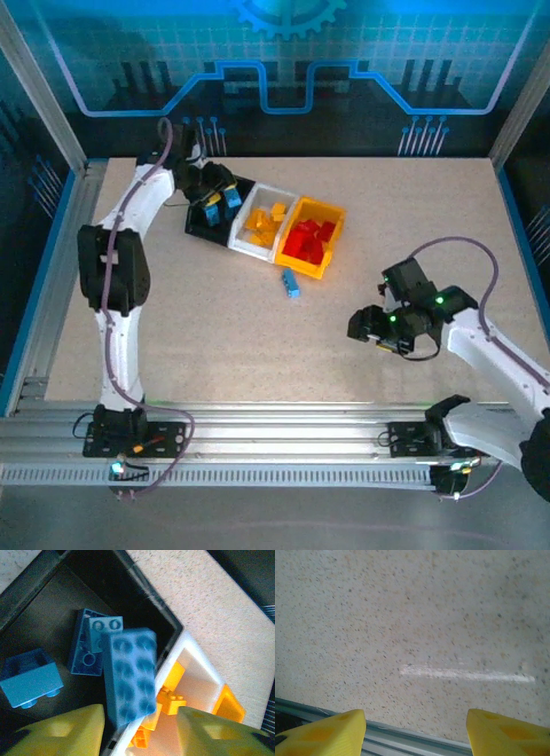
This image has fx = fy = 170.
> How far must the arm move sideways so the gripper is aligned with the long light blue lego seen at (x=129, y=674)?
Approximately 7 mm left.
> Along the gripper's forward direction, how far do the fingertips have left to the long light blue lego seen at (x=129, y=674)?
Looks like 23 mm.
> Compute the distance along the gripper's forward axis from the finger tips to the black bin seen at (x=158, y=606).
Close to 76 mm.
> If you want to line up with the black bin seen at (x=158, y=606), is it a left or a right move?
I'm going with right.
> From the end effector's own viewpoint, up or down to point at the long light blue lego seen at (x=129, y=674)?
Go up.
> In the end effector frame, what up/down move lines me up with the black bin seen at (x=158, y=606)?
44 mm up.
